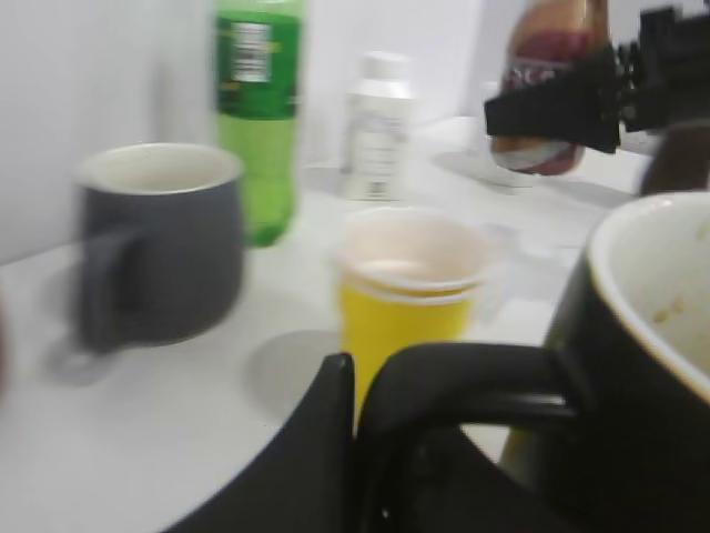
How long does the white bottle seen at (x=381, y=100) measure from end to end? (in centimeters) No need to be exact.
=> 12 cm end to end.
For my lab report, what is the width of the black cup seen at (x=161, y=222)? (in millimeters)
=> Maybe 84 mm.
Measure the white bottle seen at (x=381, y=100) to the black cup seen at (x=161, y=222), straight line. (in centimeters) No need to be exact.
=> ~25 cm
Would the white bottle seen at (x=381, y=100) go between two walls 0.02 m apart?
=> Nope.
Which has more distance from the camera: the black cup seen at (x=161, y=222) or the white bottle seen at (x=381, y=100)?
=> The white bottle, it's more distant.
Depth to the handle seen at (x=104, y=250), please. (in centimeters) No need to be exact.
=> Somewhere near 24 cm.
